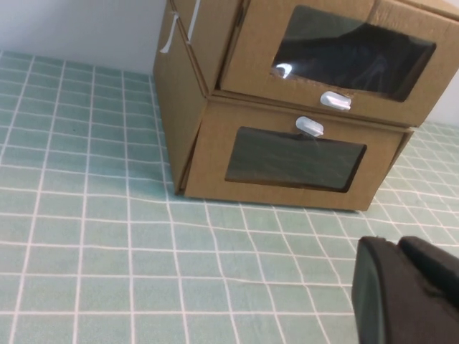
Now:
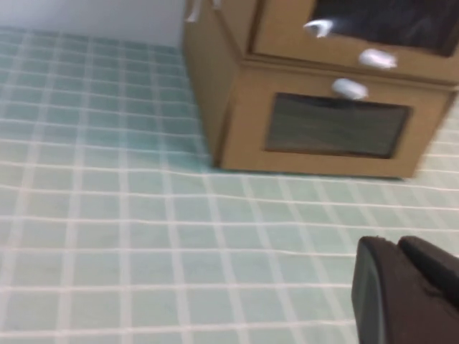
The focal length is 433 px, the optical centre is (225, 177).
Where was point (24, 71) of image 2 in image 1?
out of view
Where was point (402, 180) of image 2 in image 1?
[356, 212]
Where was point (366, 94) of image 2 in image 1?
[324, 132]
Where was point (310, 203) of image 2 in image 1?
[268, 232]
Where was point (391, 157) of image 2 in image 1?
[347, 191]
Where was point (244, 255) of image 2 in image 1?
[199, 283]
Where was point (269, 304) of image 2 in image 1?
[219, 332]
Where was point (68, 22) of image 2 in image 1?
[43, 46]
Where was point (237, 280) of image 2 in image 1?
[190, 308]
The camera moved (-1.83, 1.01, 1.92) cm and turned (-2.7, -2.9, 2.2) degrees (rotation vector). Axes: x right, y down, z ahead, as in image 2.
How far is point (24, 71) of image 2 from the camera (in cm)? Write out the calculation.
In image 1: out of view, so can't triangulate
Depth ≈ 58.5 cm
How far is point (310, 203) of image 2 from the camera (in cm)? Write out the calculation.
In image 1: (268, 232)
Lens distortion: small
Corrected for the turn = (268, 232) rotated by (2.7, 2.9, -2.2) degrees = (292, 210)
Shift in x = 292 - 310 = -18 px
Pixels from centre = 292 - 225 = 67 px
Depth = (focal length · move right - pixels from centre · move ahead) / shift = (433 · (-1.83) - 67 · 1.92) / (-18) = (-792.39 - 128.64) / (-18) = -921.03 / (-18) = 51.2 cm
